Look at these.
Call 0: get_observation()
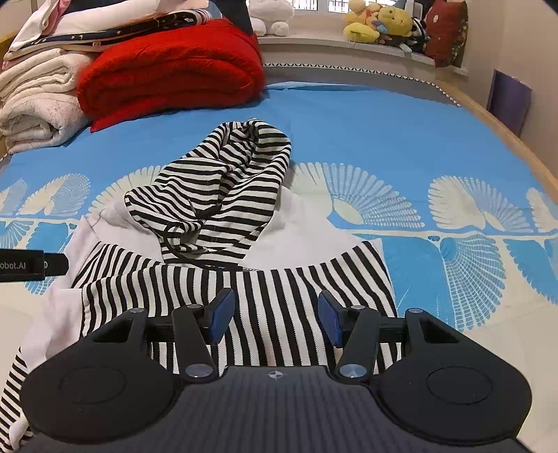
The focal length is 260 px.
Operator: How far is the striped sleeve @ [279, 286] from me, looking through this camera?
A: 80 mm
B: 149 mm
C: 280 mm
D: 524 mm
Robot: C: 280 mm
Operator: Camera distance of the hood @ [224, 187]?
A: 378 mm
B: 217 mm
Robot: A: 378 mm
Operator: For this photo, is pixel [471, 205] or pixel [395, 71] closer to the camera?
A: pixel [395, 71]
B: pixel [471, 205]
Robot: B: pixel [471, 205]
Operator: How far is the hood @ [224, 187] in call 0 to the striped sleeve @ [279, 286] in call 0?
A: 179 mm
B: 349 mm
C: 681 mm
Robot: A: 179 mm
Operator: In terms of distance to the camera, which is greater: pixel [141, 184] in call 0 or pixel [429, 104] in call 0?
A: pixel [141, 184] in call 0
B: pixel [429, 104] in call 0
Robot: B: pixel [429, 104] in call 0
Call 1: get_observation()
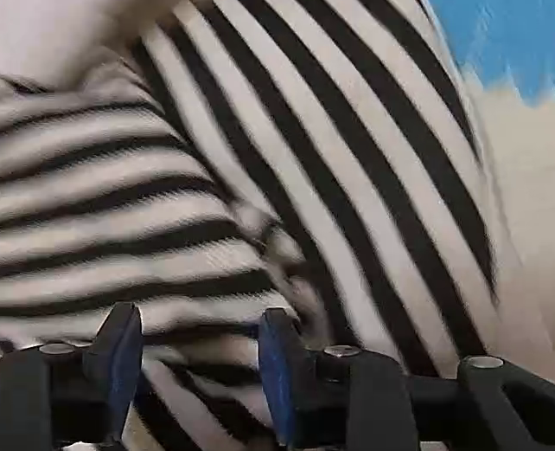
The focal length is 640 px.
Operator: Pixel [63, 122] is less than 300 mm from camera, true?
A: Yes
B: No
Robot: A: Yes
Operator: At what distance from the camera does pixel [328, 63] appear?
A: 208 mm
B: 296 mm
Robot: A: 208 mm
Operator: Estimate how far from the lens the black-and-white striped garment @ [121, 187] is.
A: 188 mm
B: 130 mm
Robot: A: 188 mm
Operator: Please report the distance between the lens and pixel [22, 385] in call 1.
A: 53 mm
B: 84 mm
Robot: B: 84 mm
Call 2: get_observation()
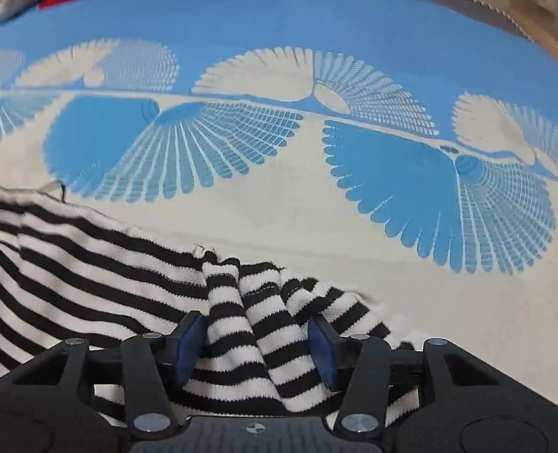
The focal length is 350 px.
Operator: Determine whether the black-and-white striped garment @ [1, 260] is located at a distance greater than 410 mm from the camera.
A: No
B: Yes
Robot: A: No
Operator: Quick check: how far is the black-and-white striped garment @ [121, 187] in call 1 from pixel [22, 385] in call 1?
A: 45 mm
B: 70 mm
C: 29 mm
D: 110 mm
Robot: D: 110 mm
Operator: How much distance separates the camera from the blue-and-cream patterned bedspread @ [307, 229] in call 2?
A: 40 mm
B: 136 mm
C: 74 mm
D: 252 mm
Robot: D: 252 mm
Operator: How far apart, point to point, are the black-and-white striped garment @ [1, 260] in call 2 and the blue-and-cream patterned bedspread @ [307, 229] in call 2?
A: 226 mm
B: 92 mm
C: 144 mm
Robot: A: 226 mm
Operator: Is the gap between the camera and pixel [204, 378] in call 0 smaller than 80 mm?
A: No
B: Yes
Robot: B: Yes
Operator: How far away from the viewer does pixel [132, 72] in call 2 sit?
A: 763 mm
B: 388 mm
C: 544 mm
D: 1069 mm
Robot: B: 388 mm
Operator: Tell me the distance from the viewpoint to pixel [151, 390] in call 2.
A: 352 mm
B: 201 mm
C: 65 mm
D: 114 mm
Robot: C: 65 mm
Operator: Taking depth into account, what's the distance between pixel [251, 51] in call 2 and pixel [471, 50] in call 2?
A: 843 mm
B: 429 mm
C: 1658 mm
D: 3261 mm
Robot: B: 429 mm
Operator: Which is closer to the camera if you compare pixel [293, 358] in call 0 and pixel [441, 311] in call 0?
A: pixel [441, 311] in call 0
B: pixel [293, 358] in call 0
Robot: B: pixel [293, 358] in call 0
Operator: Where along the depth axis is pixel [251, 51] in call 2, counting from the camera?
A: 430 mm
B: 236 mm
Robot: A: 430 mm
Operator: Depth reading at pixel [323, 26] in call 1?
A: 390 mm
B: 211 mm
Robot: B: 211 mm
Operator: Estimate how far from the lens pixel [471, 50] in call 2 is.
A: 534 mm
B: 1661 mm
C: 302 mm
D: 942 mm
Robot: A: 534 mm
